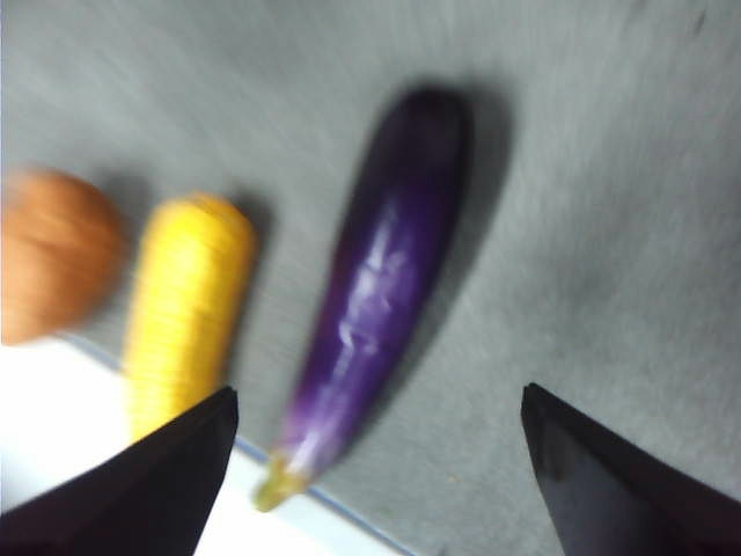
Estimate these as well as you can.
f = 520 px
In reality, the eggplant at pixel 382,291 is 4.1 cm wide.
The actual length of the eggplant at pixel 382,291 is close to 17.9 cm.
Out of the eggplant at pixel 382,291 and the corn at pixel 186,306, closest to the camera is the eggplant.
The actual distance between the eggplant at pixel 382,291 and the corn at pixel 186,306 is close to 9.5 cm.
